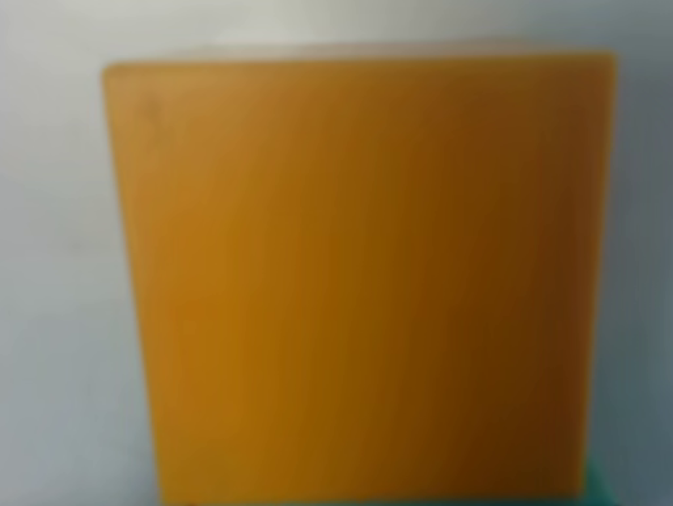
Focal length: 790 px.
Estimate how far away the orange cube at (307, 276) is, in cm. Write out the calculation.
Real span ≈ 4.6 cm
Opposite edges: (133, 281), (595, 269)
Apparent span = √((595 - 133)² + (281 - 269)²) = 462 px
Distance = focal length × real span / apparent span = 790 × 4.6 / 462 = 7.9 cm
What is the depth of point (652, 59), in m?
0.107
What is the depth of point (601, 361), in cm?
12.3
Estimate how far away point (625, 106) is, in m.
0.110
